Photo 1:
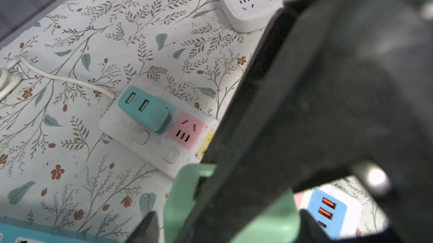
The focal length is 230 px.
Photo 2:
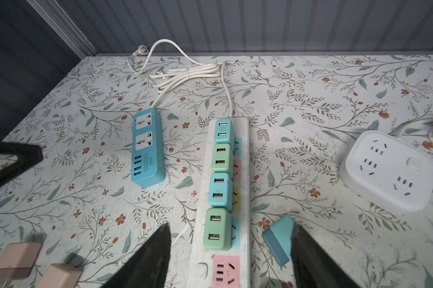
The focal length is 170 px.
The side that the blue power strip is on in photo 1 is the right.
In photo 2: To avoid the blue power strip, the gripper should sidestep right.
